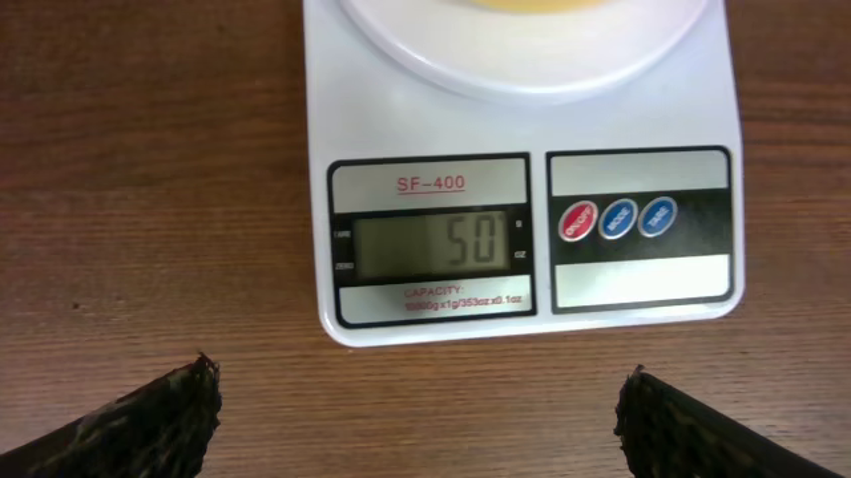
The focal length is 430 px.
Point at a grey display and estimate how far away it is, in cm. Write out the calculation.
Pixel: (439, 244)
Edges: (355, 250), (506, 240)
Apparent size = sqrt((506 - 355)^2 + (250 - 240)^2) = 151 px
Actual size ≈ 5.1 cm
Depth = focal length * actual size / apparent size = 430 * 5.1 / 151 = 14.5 cm
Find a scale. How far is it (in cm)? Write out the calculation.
Pixel: (527, 134)
Edges: (310, 174), (740, 157)
Apparent size = sqrt((740 - 310)^2 + (174 - 157)^2) = 430 px
Actual size ≈ 15.2 cm
Depth = focal length * actual size / apparent size = 430 * 15.2 / 430 = 15.2 cm
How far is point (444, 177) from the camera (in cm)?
14.5
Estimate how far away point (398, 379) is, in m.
0.159
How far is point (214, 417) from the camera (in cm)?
9.5
